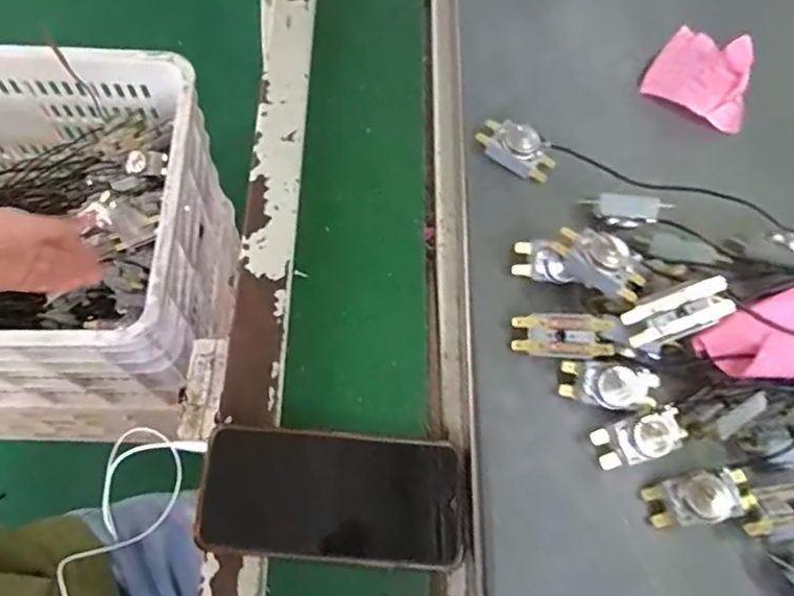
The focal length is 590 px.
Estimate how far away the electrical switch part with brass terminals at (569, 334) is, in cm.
37.5
